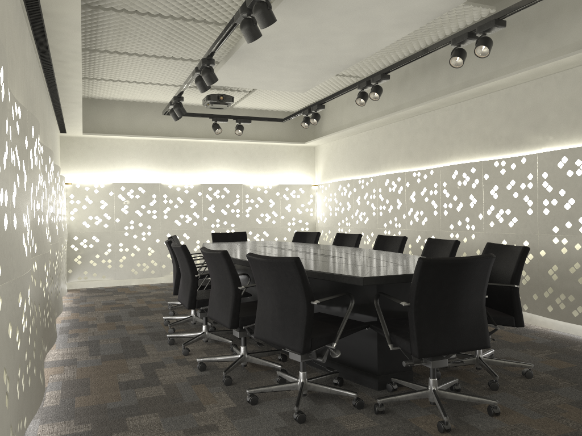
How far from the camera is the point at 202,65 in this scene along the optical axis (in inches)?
141

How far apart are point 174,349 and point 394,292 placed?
1710 millimetres

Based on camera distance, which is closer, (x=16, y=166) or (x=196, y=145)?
(x=16, y=166)

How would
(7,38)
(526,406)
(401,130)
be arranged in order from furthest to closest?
(401,130), (526,406), (7,38)

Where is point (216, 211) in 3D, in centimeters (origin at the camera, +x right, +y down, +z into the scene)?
(-108, -9, 729)

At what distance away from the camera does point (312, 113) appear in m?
5.27

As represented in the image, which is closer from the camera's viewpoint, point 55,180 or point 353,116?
point 55,180

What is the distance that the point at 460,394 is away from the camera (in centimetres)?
238

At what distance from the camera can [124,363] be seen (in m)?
3.26

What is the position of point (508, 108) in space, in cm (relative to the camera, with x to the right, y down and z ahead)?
(189, -95, 438)

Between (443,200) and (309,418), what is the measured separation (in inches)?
130

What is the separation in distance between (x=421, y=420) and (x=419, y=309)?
20.6 inches

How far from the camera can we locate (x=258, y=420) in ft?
7.62

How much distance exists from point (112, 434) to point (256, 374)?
0.97 meters

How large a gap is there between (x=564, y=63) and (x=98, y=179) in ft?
18.3

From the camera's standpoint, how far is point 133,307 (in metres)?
5.24

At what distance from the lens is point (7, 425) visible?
141 centimetres

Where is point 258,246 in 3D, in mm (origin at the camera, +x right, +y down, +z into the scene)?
(-301, 265, 4647)

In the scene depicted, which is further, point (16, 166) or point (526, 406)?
point (526, 406)

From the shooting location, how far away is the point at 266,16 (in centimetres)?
247

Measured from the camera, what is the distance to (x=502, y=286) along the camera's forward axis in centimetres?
288

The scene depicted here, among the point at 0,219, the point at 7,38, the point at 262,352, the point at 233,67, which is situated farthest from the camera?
the point at 233,67

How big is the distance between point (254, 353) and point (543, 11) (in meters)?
3.49
